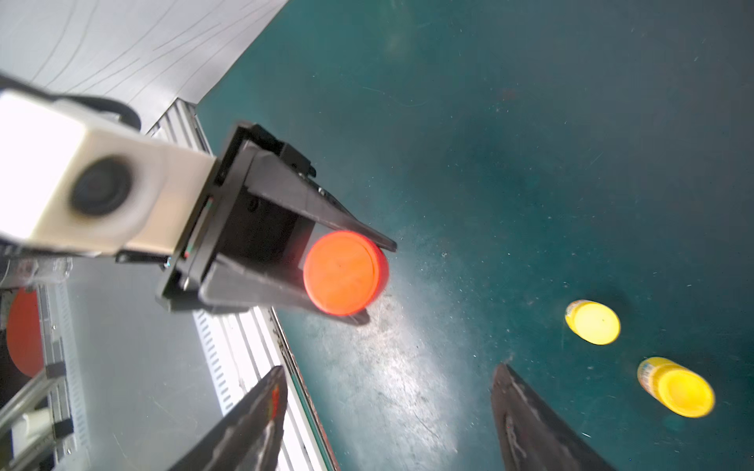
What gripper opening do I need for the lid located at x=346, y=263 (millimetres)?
34
